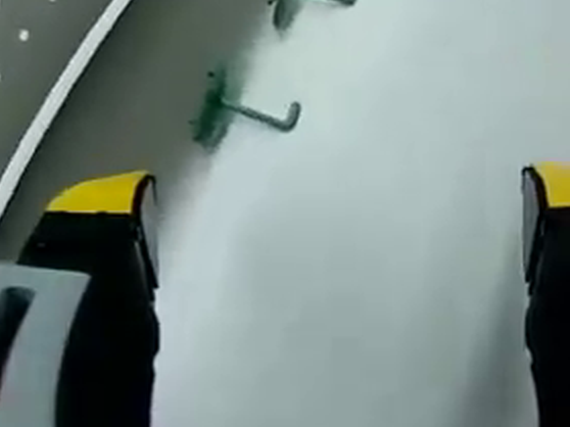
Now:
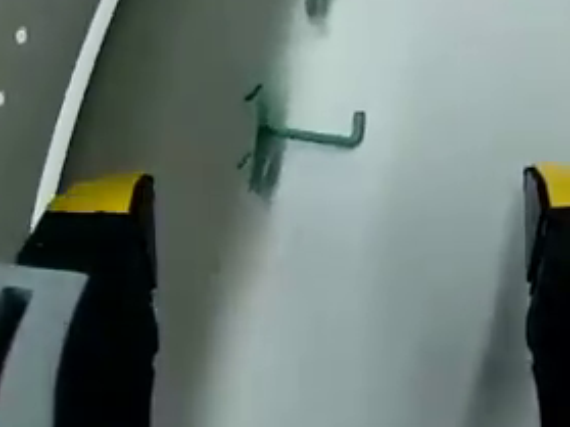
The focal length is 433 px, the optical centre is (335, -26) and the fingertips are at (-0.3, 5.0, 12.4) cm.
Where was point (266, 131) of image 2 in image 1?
[219, 103]
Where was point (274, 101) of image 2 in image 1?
[232, 82]
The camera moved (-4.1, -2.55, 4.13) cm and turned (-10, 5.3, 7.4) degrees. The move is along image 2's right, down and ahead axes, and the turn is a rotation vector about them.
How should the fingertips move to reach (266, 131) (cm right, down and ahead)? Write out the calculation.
In image 1: (219, 103)
Lens distortion: small
Without the rotation = (219, 103) rotated by (10, -5.3, -7.4) degrees = (193, 43)
Parallax in y = 43 - 131 = -88 px
Pixels from centre = 43 - (-26) = 69 px
Depth = (focal length * move down - pixels from centre * move ahead) / parallax = (433 * (-2.55) - 69 * 4.13) / (-88) = (-1104.15 - 284.97) / (-88) = -1389.12 / (-88) = 15.8 cm
Right of the camera ≈ -2.6 cm
Down from the camera ≈ 6.0 cm
From the fingertips = (right, down, depth) - fingertips = (-2.6, 6.0, 15.8) - (-0.3, 5.0, 12.4) = (-2.3, 1.0, 3.4) cm
Would closing now pinch that exact spot? no
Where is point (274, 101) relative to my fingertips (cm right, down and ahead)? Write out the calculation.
In image 1: (232, 82)
Lens distortion: small
Without the rotation = (232, 82) rotated by (10, -5.3, -7.4) degrees = (203, 21)
Parallax in y = 21 - 101 = -80 px
Pixels from centre = 21 - (-26) = 47 px
Depth = (focal length * move down - pixels from centre * move ahead) / parallax = (433 * (-2.55) - 47 * 4.13) / (-80) = (-1104.15 - 194.11) / (-80) = -1298.26 / (-80) = 16.2 cm
Right of the camera ≈ -2.3 cm
Down from the camera ≈ 4.9 cm
From the fingertips = (right, down, depth) - fingertips = (-2.3, 4.9, 16.2) - (-0.3, 5.0, 12.4) = (-2.0, -0.1, 3.8) cm
Would closing now pinch that exact spot? no
